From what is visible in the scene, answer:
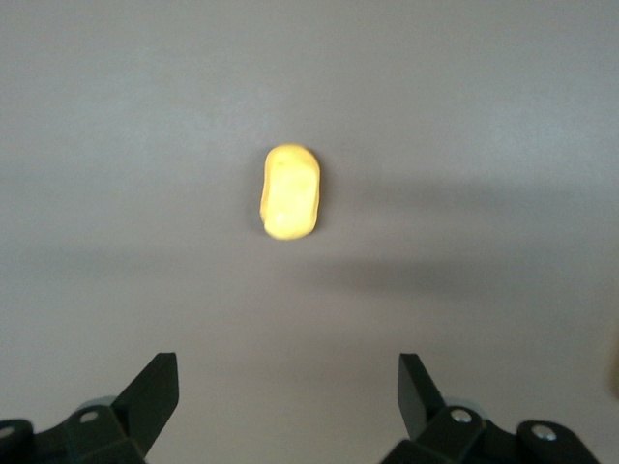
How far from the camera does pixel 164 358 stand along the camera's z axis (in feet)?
0.467

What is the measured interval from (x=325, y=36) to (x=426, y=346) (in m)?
0.336

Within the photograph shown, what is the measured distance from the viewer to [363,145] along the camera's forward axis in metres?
0.371

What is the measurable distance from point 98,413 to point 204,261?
298 mm

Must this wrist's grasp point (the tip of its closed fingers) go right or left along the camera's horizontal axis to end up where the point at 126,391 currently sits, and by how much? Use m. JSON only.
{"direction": "left", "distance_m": 0.049}

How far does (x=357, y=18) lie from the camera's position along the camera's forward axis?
35.0cm

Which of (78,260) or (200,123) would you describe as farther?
(78,260)

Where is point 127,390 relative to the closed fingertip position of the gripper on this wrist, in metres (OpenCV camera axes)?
(-0.049, -0.013, -0.045)

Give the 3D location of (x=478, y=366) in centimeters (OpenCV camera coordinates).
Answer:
(18.5, 14.6, 41.5)

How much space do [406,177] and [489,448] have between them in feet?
0.998

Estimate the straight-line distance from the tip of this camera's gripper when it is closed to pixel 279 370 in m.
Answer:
0.273

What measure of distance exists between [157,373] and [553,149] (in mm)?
400

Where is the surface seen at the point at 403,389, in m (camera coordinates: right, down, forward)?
(0.035, 0.058, 0.142)

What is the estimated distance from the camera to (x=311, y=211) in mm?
345

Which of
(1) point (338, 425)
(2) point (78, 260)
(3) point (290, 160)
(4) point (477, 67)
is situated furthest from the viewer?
(1) point (338, 425)

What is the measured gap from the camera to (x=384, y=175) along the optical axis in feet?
1.236

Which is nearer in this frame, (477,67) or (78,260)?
(477,67)

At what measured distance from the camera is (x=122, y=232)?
394mm

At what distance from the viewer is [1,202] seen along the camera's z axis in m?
0.392

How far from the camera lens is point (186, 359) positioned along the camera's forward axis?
0.421 meters

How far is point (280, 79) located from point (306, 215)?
13.5 centimetres

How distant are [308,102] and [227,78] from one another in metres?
0.081

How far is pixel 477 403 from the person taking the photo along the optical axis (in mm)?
424

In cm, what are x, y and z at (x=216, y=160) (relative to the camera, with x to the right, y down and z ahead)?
(-9.7, -7.6, 37.7)

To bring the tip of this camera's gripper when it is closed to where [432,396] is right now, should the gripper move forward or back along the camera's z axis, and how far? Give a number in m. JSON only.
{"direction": "back", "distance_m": 0.047}

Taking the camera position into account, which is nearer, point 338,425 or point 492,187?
point 492,187

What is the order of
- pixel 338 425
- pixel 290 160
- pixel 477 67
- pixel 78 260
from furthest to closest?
pixel 338 425, pixel 78 260, pixel 477 67, pixel 290 160
